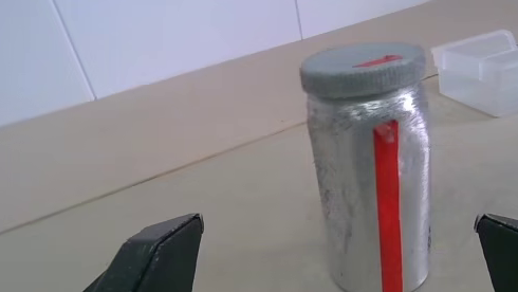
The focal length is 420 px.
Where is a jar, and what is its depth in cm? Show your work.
Pixel: (374, 194)
Edge pixels: (316, 174), (429, 169)
Span in the image = sqrt((429 - 316)^2 + (174 - 169)^2) = 113 px
True span ≈ 4.6 cm
Distance = focal length * true span / span in the image = 420 * 4.6 / 113 = 17.1 cm
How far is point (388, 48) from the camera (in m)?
0.164
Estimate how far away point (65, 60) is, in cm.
63.9
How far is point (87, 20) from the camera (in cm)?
63.5
